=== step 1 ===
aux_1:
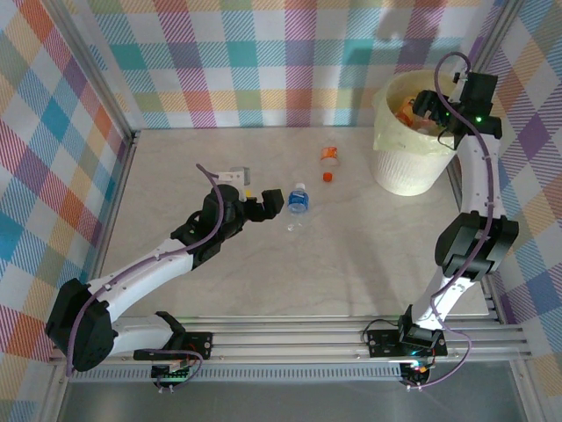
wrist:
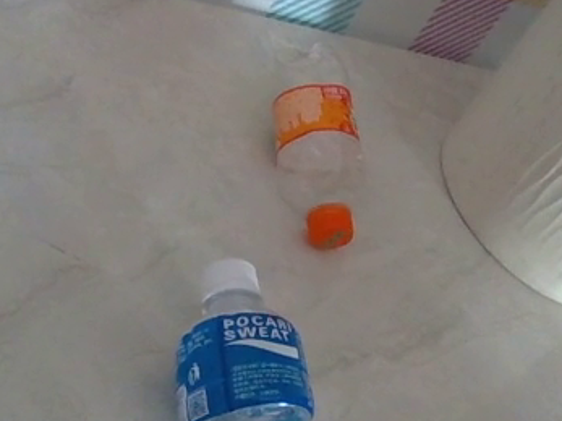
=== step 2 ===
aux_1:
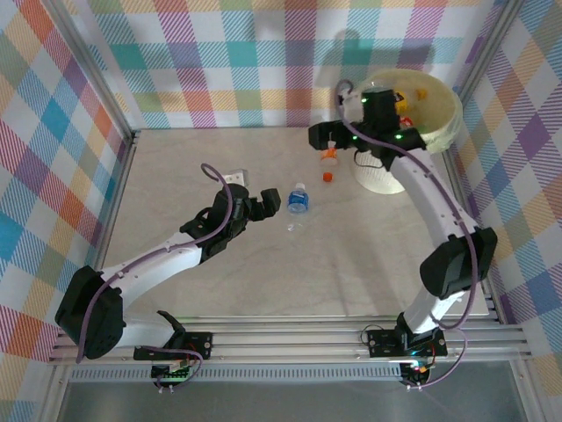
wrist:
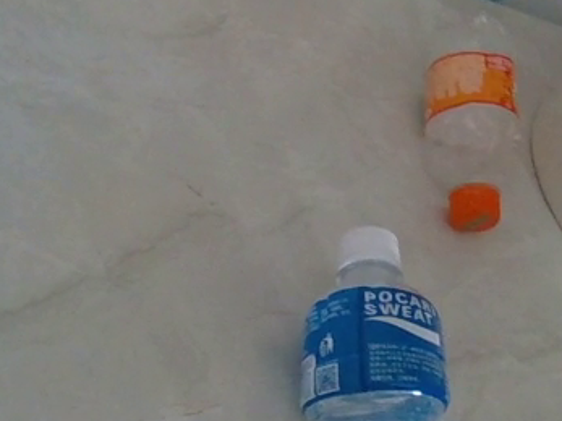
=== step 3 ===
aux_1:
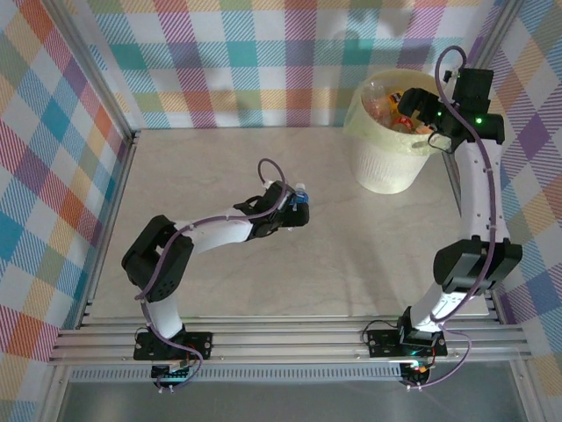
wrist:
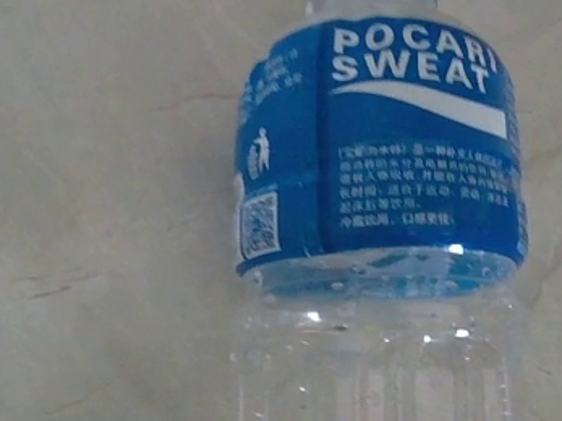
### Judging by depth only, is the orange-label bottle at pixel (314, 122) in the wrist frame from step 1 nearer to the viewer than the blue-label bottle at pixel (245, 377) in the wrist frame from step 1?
no

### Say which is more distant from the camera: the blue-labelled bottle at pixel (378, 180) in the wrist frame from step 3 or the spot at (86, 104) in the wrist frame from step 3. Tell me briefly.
It's the spot at (86, 104) in the wrist frame from step 3.

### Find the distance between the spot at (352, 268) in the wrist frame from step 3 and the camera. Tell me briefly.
Somewhere near 12.2 cm.

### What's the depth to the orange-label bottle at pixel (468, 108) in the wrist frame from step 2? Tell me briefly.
Close to 39.3 cm.

